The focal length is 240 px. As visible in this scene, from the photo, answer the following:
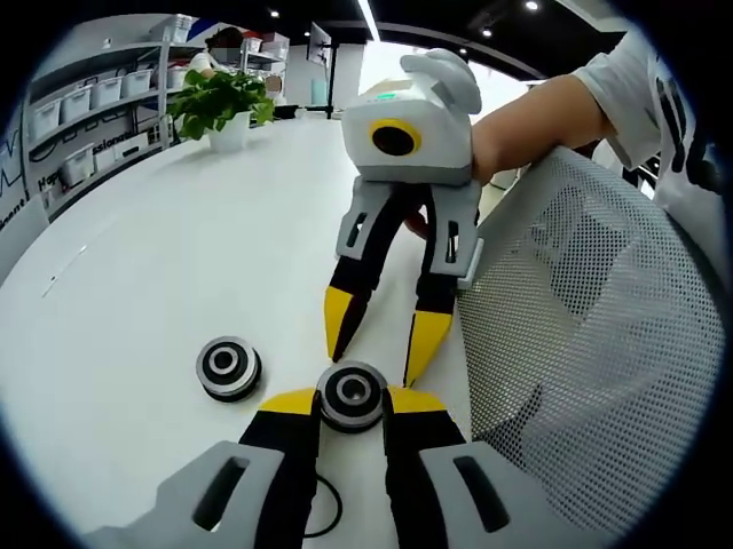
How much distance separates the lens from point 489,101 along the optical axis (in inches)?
142.23

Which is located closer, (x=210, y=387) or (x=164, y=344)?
(x=210, y=387)

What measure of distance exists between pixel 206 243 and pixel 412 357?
0.255 meters

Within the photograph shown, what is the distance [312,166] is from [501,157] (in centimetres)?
41.6

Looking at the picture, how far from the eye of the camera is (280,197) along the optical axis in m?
0.349

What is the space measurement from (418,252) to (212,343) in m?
0.227

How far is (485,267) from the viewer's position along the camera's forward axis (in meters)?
0.243

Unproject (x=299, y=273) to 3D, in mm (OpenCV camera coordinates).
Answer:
(-58, -4, 222)

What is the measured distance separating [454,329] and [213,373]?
18.4 cm

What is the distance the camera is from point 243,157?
21.57 inches

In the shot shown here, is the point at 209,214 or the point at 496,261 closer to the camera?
the point at 496,261

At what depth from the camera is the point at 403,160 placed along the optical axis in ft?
0.421

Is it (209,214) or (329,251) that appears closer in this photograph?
(329,251)

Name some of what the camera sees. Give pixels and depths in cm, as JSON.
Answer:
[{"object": "metal wheel", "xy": [353, 394], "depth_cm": 12.6}]

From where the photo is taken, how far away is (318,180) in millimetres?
422

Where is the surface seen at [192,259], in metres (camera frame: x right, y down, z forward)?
(-0.185, -0.021, 0.220)

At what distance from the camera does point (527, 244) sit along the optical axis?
19.8 cm

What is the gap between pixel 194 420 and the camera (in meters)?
0.107
